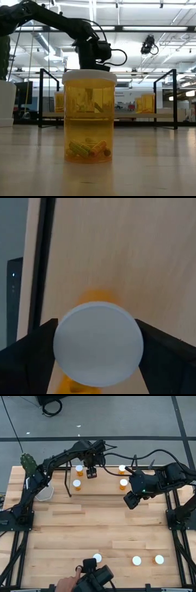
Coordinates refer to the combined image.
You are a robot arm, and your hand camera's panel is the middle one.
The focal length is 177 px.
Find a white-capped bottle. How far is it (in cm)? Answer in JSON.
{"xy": [99, 344], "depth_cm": 8.3}
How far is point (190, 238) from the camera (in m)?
0.14
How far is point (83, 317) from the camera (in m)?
0.08
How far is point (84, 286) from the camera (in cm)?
15.8
